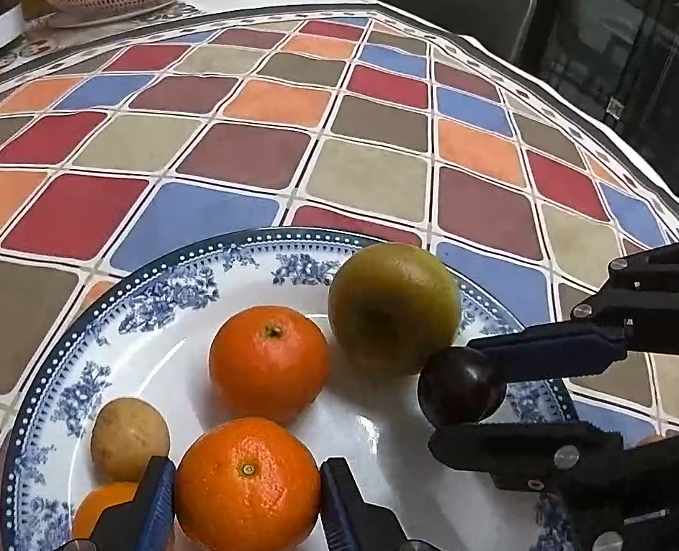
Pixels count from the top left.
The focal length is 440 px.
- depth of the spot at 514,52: 55 centimeters
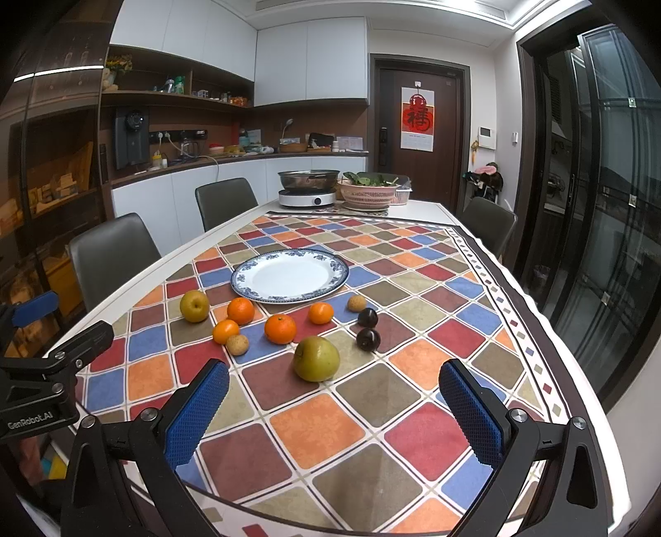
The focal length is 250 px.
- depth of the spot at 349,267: 51 centimeters
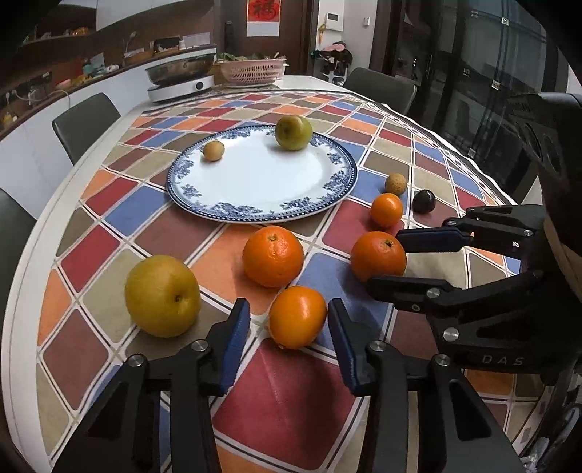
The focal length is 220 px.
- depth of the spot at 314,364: 12 centimeters
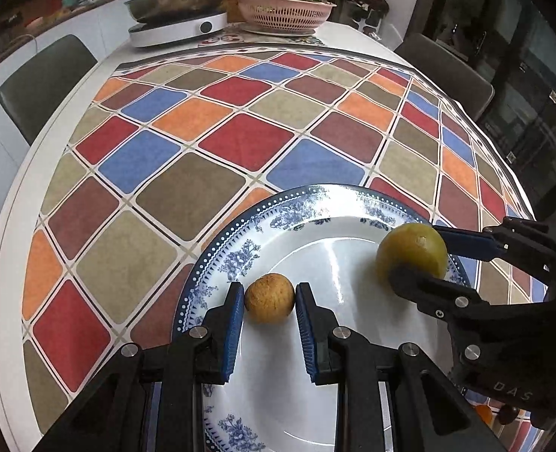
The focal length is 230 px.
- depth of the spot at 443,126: 29 centimeters
